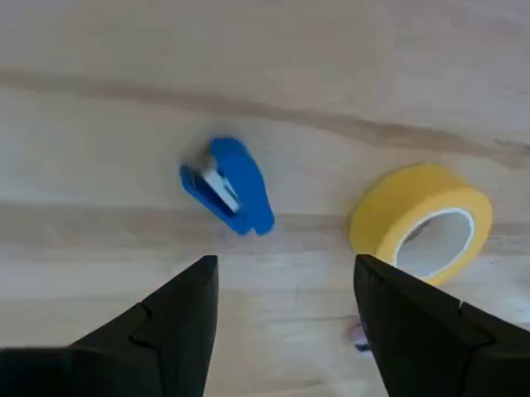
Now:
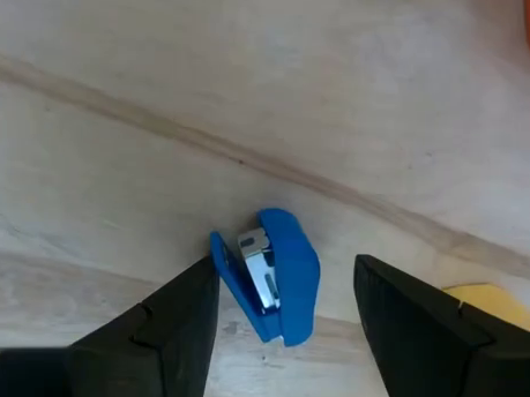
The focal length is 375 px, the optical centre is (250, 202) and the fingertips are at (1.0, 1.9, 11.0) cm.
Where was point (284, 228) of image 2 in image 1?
[230, 151]
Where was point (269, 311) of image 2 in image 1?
[236, 211]
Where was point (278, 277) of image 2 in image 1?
[233, 186]
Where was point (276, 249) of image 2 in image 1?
[224, 166]
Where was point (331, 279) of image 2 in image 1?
[281, 181]
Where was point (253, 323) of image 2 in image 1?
[227, 222]
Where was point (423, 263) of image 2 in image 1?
[359, 156]
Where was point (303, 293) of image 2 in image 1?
[256, 195]
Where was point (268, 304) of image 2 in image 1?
[234, 206]
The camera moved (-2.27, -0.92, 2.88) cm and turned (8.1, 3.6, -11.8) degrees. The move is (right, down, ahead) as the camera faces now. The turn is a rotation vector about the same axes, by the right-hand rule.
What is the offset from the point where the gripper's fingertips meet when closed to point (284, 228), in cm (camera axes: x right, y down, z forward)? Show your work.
In image 1: (230, 151)
Lens distortion: small
Without the rotation = (230, 151) rotated by (-8.1, -3.6, 11.8) degrees = (212, 198)
Parallax in x = 212 - 284 = -72 px
Pixels from centre = 212 - 250 = -38 px
Depth = (focal length × move right - pixels from centre × move ahead) / parallax = (375 × (-2.27) - (-38) × 2.88) / (-72) = (-851.25 - (-109.44)) / (-72) = -741.81 / (-72) = 10.3 cm
Right of the camera = (x - centre x) × depth / focal length = (284 - 250) × 10.3 / 375 = 0.9 cm
Down from the camera = (y - centre y) × depth / focal length = (228 - 202) × 10.3 / 375 = 0.7 cm
From the fingertips = (right, down, depth) - fingertips = (0.9, 0.7, 10.3) - (1.0, 1.9, 11.0) = (-0.1, -1.2, -0.7) cm
Would closing now pinch that exact spot? maybe
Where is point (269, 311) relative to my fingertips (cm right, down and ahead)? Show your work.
In image 1: (236, 211)
Lens distortion: small
Without the rotation = (236, 211) rotated by (-8.1, -3.6, 11.8) degrees = (205, 259)
Parallax in x = 205 - 269 = -64 px
Pixels from centre = 205 - 250 = -45 px
Depth = (focal length × move right - pixels from centre × move ahead) / parallax = (375 × (-2.27) - (-45) × 2.88) / (-64) = (-851.25 - (-129.6)) / (-64) = -721.65 / (-64) = 11.3 cm
Right of the camera = (x - centre x) × depth / focal length = (269 - 250) × 11.3 / 375 = 0.6 cm
Down from the camera = (y - centre y) × depth / focal length = (311 - 202) × 11.3 / 375 = 3.3 cm
From the fingertips = (right, down, depth) - fingertips = (0.6, 3.3, 11.3) - (1.0, 1.9, 11.0) = (-0.4, 1.4, 0.3) cm
Would closing now pinch that exact spot? maybe
